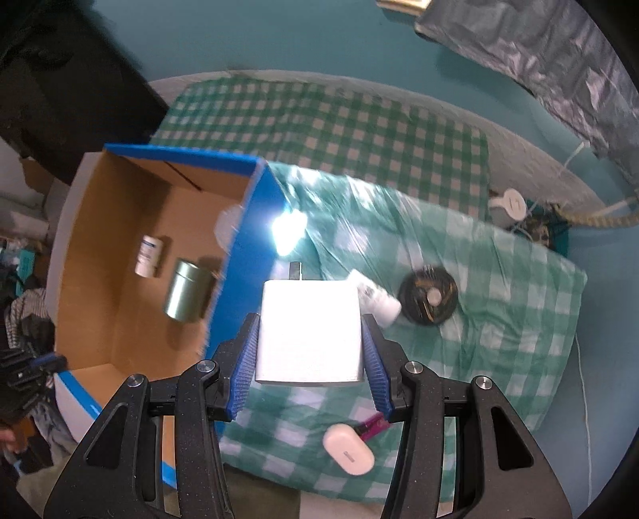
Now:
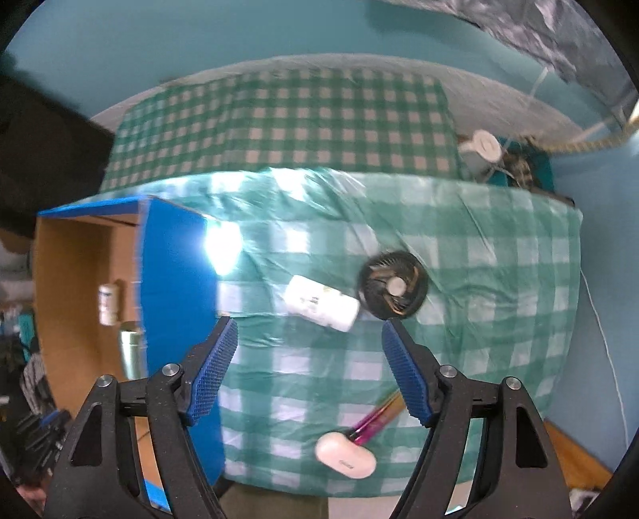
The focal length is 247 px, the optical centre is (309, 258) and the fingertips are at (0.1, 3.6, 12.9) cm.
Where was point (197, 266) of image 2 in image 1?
[262, 242]
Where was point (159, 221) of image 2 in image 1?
[263, 187]
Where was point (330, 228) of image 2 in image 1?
[386, 238]
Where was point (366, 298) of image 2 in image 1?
[406, 302]
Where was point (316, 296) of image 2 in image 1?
[370, 290]
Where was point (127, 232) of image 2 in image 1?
[188, 195]
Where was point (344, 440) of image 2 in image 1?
[353, 433]
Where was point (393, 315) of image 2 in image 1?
[425, 321]
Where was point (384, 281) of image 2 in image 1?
[425, 290]
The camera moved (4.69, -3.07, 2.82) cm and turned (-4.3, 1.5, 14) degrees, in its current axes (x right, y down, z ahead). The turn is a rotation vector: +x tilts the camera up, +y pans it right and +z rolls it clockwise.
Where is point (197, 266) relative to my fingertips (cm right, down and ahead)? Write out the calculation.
In image 1: (262, 242)
Lens distortion: too large to triangulate
Depth by eye ≈ 19.3 cm
Right of the camera ≈ -9.4 cm
Down from the camera ≈ 0.7 cm
From the fingertips = (right, down, depth) - fingertips = (-9.4, 0.7, 19.3) - (0.1, 3.6, 12.9) = (-9.5, -2.9, 6.4) cm
Between the fingers? no
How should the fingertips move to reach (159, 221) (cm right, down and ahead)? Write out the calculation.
In image 1: (263, 187)
Lens distortion: too large to triangulate
Depth by eye ≈ 13.7 cm
Right of the camera ≈ -9.7 cm
Down from the camera ≈ -2.4 cm
From the fingertips = (right, down, depth) - fingertips = (-9.7, -2.4, 13.7) - (0.1, 3.6, 12.9) = (-9.8, -6.0, 0.8) cm
Between the fingers? no
